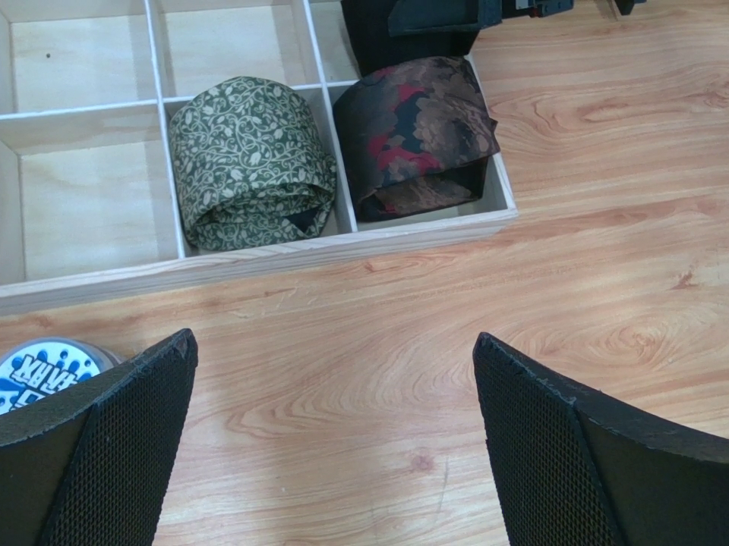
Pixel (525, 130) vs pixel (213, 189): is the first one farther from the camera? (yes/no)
Yes
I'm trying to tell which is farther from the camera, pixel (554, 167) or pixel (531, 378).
pixel (554, 167)
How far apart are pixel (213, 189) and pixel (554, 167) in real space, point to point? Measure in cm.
28.4
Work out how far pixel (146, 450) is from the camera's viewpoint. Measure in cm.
10.6
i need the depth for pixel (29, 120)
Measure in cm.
30.0
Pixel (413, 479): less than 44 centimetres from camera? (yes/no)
Yes
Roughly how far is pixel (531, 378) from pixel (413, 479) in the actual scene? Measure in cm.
25.8
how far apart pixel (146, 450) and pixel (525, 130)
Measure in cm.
39.6
